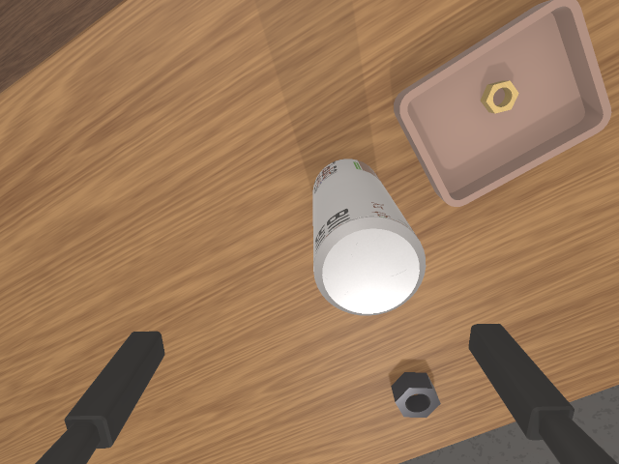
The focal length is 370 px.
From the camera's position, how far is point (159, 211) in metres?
0.301

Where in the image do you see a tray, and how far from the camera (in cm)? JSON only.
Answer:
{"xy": [520, 132], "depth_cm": 27.2}

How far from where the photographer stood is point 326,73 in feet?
0.854

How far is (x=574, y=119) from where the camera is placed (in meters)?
0.268

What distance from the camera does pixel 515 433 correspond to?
1.852 ft

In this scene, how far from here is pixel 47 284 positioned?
32.9 centimetres

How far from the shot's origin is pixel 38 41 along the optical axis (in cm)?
79.1

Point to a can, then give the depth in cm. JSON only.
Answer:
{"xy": [362, 242], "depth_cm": 16.4}

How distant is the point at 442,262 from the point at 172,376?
28.5cm

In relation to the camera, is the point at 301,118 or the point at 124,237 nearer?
the point at 301,118

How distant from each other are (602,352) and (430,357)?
165 mm

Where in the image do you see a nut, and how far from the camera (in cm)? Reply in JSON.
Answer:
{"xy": [507, 100], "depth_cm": 25.8}

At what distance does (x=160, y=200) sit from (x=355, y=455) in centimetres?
34.8

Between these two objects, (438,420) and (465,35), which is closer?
(465,35)

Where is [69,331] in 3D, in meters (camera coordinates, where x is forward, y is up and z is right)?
(0.349, -0.094, -0.229)

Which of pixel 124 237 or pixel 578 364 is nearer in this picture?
pixel 124 237

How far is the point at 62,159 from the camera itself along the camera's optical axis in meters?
0.285

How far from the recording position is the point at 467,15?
24.6cm

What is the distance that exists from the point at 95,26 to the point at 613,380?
21.62 inches

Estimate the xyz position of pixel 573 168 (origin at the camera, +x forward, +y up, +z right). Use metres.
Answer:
(0.285, 0.049, 0.205)
